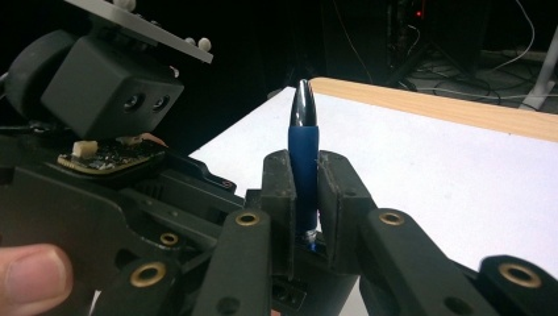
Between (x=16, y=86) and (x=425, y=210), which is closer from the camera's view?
(x=16, y=86)

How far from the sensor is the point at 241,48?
1.338 metres

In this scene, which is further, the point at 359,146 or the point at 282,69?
the point at 282,69

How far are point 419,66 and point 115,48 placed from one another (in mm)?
2006

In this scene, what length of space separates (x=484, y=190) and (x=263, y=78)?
1.316 m

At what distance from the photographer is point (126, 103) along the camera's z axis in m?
0.098

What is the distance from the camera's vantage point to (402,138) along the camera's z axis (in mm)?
409

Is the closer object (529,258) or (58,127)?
(58,127)

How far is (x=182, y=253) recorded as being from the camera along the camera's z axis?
0.075 metres

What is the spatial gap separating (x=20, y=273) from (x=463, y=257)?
31.2 cm

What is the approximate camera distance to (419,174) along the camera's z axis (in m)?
0.351

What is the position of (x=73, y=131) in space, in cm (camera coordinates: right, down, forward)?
(-7.0, -0.9, 9.7)

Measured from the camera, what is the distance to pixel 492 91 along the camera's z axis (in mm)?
1438

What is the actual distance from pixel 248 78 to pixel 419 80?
101.7cm

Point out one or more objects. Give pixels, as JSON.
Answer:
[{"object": "cap", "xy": [303, 102]}]

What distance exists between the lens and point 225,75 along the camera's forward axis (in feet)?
4.189

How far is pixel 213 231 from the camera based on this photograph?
0.284 feet

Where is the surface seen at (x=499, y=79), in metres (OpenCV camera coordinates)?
(1.170, -0.411, 1.501)
